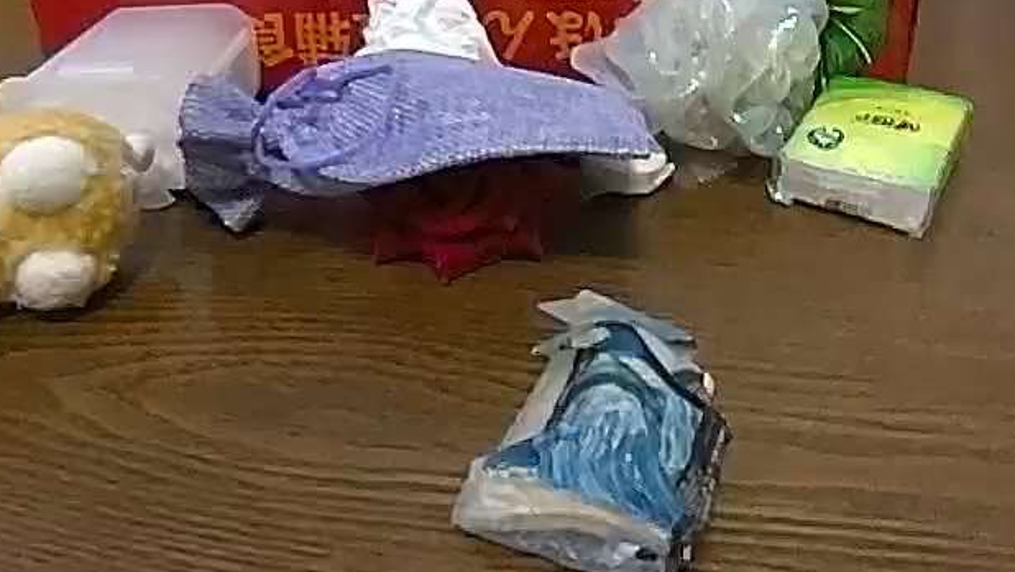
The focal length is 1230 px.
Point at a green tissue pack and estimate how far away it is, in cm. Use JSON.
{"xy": [871, 152], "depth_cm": 35.3}
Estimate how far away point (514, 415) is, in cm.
29.3
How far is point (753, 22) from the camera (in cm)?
34.9
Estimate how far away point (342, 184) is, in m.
0.320
